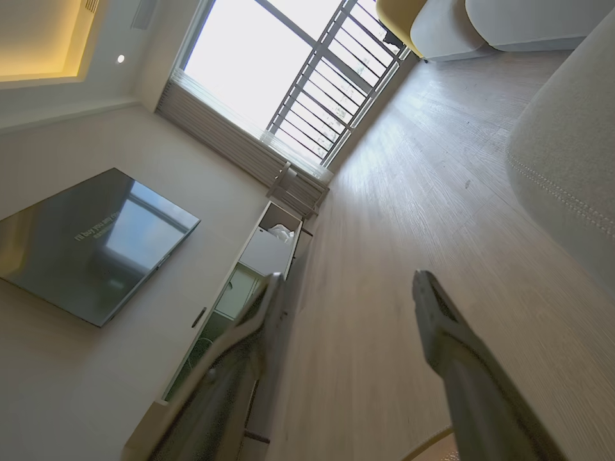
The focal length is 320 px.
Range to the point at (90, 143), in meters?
2.65 meters
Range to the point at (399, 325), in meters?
0.96 meters
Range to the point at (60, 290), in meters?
1.59 meters
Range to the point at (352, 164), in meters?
2.90 meters
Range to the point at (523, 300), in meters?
0.61 meters
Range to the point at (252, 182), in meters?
3.50 meters
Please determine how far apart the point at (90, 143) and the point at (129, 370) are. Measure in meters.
1.93 meters
